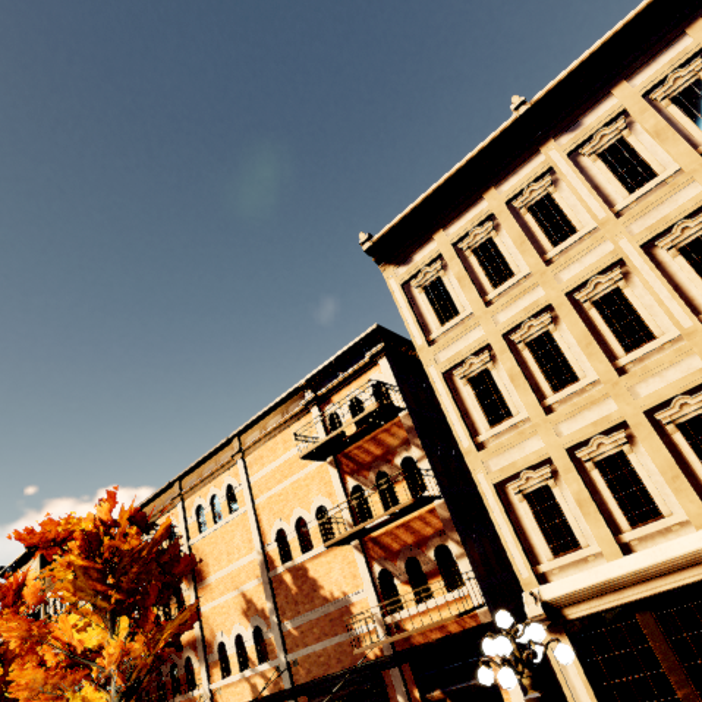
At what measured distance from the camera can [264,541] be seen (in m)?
15.7

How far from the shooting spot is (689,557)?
7564 mm

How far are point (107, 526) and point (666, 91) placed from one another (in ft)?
55.7

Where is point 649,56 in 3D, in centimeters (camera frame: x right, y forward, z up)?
(649, 1045, 633)

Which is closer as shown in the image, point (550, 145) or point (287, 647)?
point (550, 145)

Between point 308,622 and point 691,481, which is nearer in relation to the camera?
point 691,481

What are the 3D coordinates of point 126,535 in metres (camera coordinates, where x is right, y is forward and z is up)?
(-7.29, 15.12, -6.07)

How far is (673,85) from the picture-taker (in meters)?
10.1

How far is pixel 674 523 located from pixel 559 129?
9015 millimetres

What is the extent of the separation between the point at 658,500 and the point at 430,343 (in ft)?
20.2

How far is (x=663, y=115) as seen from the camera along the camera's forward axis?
1014 cm

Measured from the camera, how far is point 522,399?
10258mm

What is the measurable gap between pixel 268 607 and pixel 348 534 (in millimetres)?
5101

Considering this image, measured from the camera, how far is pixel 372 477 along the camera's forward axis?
1353 cm

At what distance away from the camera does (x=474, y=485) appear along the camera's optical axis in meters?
14.4

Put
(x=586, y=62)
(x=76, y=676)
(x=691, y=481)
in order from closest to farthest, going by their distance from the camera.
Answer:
(x=691, y=481)
(x=586, y=62)
(x=76, y=676)

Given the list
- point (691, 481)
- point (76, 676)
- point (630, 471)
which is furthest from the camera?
point (76, 676)

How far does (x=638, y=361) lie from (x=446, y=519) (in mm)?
5811

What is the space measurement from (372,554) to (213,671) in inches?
321

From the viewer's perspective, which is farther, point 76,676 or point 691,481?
point 76,676

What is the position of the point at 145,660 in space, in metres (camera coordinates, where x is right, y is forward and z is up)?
(-6.06, 13.43, -9.19)

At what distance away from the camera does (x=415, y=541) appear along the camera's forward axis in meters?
12.2

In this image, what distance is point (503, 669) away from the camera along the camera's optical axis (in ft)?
19.3
